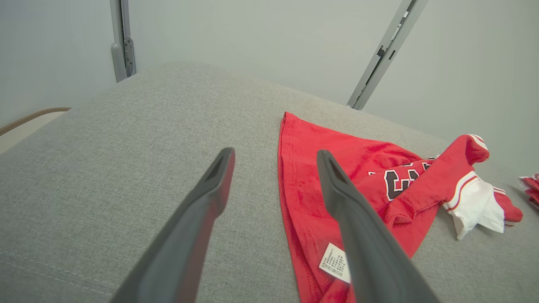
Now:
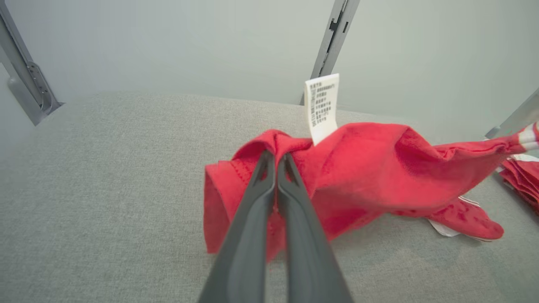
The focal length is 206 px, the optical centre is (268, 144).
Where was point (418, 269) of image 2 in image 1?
[438, 224]
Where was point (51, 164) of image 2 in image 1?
[163, 87]
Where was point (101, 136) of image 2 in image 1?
[197, 81]
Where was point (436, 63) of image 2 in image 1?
[474, 103]
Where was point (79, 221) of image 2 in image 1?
[185, 120]
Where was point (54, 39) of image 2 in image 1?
[152, 22]
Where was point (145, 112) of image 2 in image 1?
[227, 76]
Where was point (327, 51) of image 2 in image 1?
[372, 73]
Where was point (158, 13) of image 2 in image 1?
[238, 18]
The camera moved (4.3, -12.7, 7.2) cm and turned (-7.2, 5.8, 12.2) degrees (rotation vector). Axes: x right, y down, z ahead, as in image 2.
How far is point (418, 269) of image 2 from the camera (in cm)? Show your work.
Match in image 1: (438, 224)
Lens distortion: too large to triangulate
Depth by eye ≈ 24.0 cm
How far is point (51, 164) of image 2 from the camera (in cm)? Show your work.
Match in image 1: (163, 87)
Lens distortion: too large to triangulate
Depth by eye ≈ 26.0 cm
